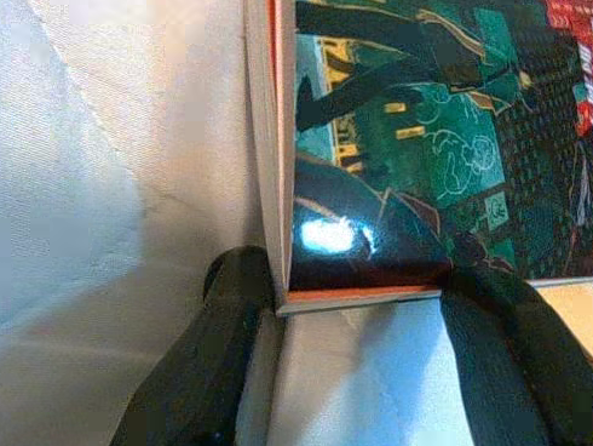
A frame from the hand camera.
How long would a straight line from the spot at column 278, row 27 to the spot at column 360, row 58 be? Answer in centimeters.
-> 1.7 centimeters.
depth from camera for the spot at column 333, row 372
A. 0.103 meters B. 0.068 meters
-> A
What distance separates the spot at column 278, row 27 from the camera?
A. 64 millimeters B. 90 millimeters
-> B
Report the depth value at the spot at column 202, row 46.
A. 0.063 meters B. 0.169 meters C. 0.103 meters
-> C
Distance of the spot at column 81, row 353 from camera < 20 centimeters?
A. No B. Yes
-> B
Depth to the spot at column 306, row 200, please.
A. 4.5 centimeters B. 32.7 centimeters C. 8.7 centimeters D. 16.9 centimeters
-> C
